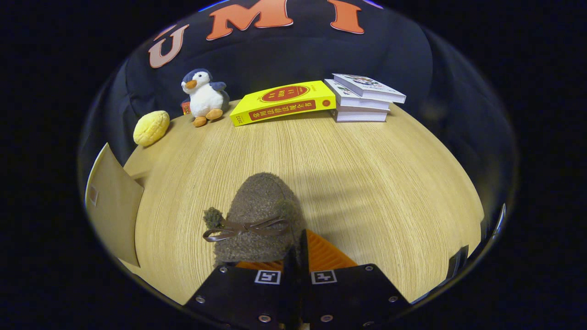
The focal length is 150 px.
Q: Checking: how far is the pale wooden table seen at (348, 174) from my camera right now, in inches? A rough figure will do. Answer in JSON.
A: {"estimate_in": 9}
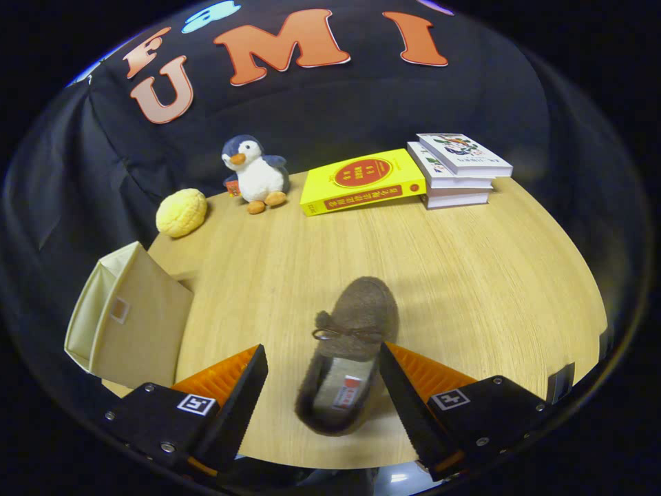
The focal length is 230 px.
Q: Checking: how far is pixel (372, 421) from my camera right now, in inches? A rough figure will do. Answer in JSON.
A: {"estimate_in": 7}
